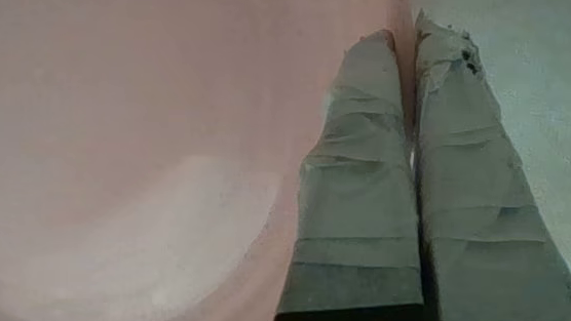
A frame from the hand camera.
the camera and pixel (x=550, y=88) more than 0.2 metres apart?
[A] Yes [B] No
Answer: B
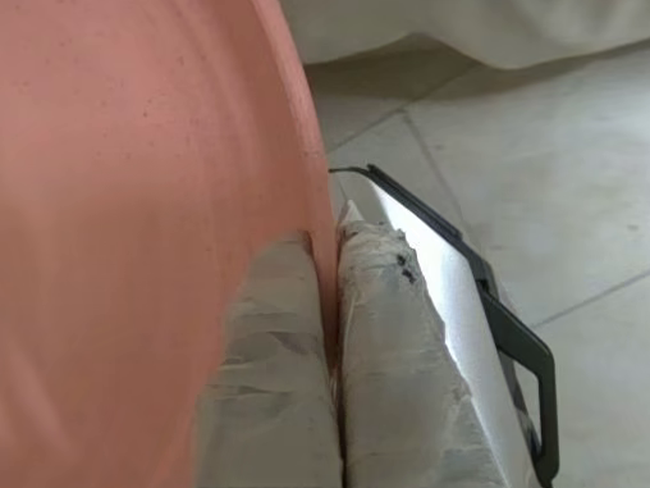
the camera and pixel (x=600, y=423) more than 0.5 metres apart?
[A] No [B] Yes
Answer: B
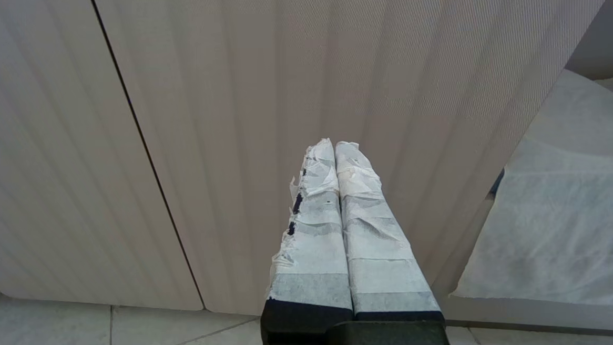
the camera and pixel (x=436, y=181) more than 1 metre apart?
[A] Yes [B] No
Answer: B
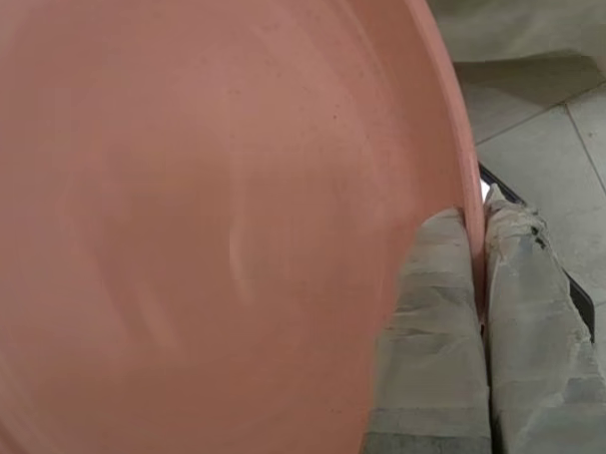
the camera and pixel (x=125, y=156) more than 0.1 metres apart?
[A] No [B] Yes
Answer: B
